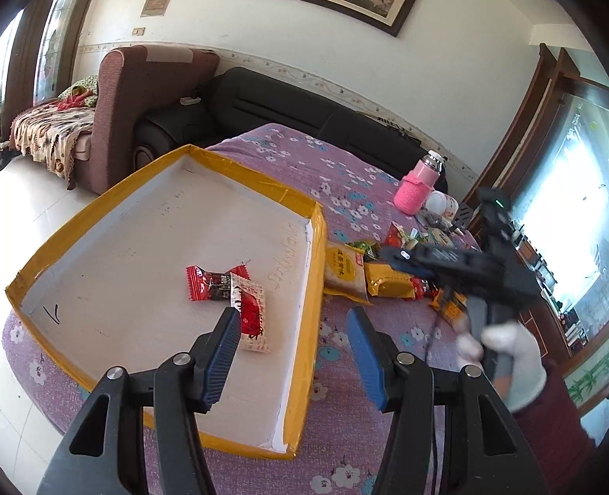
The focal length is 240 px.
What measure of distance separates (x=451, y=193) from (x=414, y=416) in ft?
7.322

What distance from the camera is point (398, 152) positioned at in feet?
5.028

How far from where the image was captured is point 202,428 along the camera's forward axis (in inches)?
4.78

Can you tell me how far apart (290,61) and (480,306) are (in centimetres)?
190.8

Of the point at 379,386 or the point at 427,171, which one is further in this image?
the point at 427,171

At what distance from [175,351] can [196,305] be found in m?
0.049

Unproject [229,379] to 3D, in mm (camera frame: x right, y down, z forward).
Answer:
(-56, 101, 158)

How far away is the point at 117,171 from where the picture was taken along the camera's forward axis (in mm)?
1051

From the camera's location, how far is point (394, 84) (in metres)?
1.410

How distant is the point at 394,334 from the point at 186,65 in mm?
1693

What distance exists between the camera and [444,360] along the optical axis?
0.925ft

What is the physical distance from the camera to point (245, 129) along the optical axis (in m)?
1.401

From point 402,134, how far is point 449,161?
1.627 ft

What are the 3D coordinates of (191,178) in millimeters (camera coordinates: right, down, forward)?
(-160, -99, 308)

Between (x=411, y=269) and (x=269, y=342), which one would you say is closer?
(x=269, y=342)

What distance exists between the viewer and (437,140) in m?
1.607

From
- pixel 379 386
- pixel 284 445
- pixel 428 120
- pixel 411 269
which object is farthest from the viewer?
pixel 428 120

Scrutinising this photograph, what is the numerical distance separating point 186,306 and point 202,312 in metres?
0.015

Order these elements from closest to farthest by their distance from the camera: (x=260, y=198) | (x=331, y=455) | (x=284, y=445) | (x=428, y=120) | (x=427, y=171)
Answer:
(x=284, y=445), (x=331, y=455), (x=260, y=198), (x=427, y=171), (x=428, y=120)

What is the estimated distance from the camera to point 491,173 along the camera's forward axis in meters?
1.398

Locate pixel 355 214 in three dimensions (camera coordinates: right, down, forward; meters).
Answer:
(0.104, -0.067, 0.479)

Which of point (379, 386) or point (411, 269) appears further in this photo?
point (411, 269)

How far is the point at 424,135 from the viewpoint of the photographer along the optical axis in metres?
1.597
